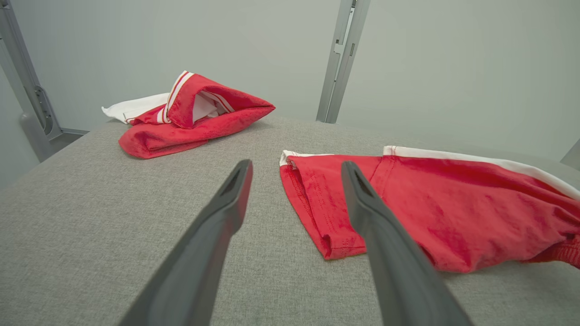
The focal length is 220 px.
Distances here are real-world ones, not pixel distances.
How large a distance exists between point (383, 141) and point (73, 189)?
458 millimetres

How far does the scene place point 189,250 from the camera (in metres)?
0.06

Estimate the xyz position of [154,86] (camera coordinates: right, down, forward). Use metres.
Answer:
(-0.458, -0.230, 0.738)

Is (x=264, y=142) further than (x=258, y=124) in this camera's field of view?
No

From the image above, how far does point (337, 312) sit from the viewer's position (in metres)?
0.17

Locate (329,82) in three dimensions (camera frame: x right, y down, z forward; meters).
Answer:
(0.129, -0.234, 0.718)

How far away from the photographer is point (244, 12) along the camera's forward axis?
61.8 centimetres

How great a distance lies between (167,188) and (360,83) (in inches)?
25.71

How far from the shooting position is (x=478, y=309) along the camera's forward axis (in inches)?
7.06

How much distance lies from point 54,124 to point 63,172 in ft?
2.73

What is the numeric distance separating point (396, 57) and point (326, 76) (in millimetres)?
216

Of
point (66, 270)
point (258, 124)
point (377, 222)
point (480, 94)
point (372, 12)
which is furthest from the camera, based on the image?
point (480, 94)

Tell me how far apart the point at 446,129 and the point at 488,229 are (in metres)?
0.72

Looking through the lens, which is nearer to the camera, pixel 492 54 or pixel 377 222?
pixel 377 222

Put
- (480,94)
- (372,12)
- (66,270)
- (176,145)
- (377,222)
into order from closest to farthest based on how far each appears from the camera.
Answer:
(377,222) → (66,270) → (176,145) → (372,12) → (480,94)

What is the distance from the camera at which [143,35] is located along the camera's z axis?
65.4cm

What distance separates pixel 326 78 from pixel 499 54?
52.7cm

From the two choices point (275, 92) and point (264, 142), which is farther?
point (275, 92)

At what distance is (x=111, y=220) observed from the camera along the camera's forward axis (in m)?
0.20

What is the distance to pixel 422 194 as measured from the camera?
244mm

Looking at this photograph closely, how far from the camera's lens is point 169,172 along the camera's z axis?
265mm

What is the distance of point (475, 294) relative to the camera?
18.9 centimetres

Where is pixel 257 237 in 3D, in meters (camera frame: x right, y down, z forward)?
(-0.031, 0.078, 0.207)
